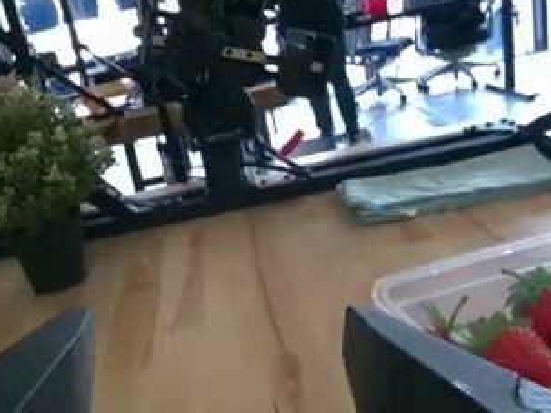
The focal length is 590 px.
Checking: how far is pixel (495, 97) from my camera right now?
roughly 440.5 cm
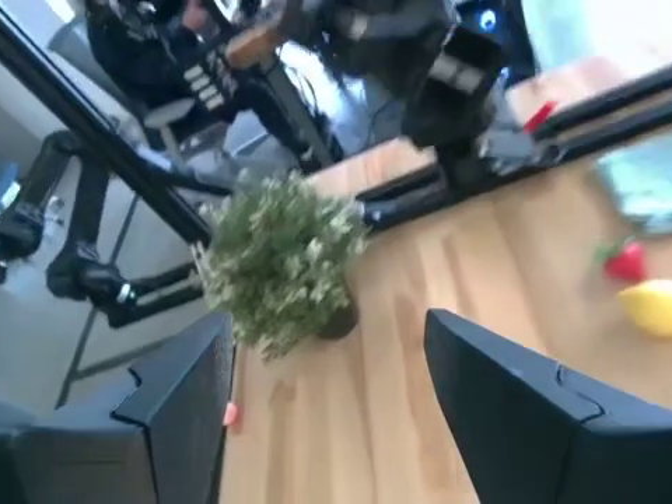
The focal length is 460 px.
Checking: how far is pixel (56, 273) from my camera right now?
roughly 67.7 cm
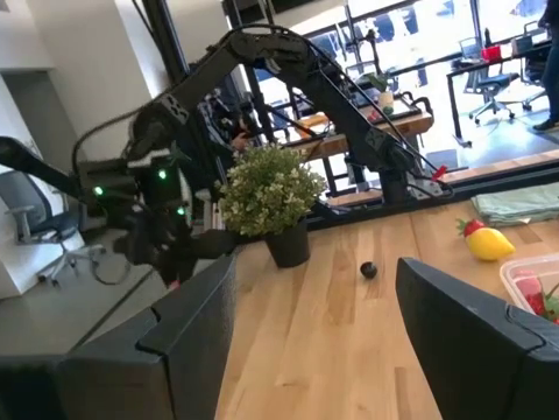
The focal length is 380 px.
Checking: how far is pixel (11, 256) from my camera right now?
roughly 354.8 cm
